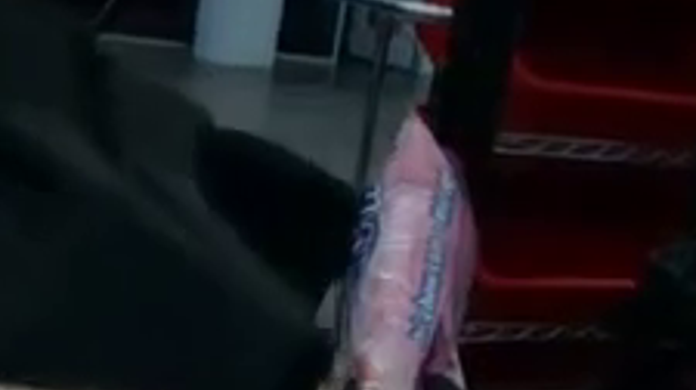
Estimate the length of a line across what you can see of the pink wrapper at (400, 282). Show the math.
True span: about 1.2 cm
Endpoints: (353, 278), (464, 289)
Span in pixels = sqrt((464 - 353)^2 + (289 - 278)^2) = 112 px
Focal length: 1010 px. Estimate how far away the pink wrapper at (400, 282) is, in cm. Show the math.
Distance = focal length * true span / span in pixels = 1010 * 1.2 / 112 = 10.8 cm
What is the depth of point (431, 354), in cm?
10.4
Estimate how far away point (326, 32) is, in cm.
539.9
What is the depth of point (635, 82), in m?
1.785
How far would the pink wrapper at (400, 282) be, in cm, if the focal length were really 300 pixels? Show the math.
Distance = focal length * true span / span in pixels = 300 * 1.2 / 112 = 3.2 cm
